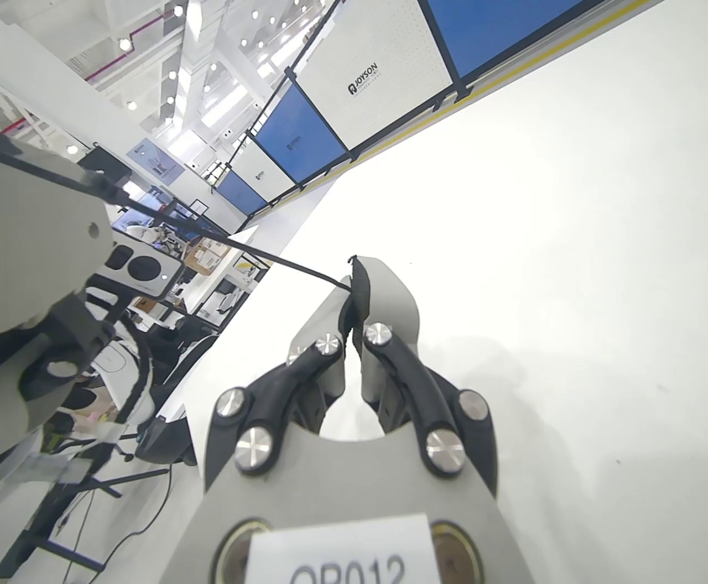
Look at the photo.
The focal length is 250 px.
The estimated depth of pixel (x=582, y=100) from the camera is 9.0 inches.
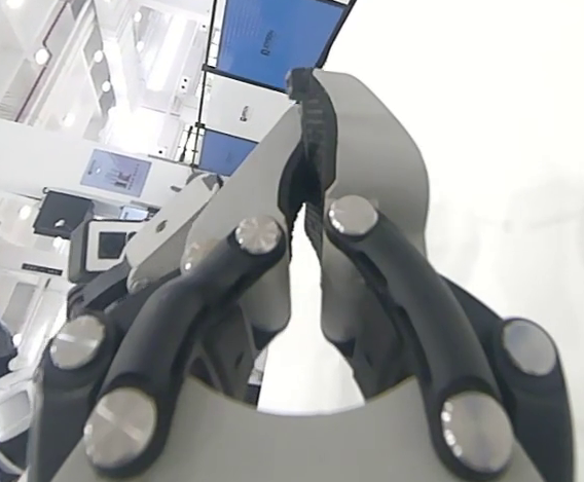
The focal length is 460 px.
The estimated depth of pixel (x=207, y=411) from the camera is 2.9 inches.
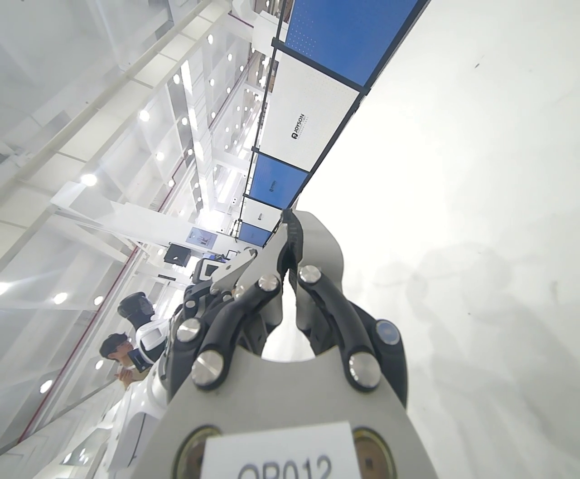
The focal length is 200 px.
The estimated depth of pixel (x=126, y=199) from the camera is 163.1 inches.
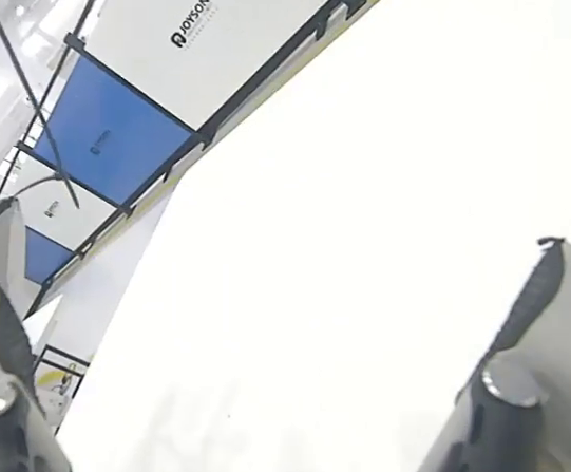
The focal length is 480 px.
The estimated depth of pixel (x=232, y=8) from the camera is 93.6 inches.
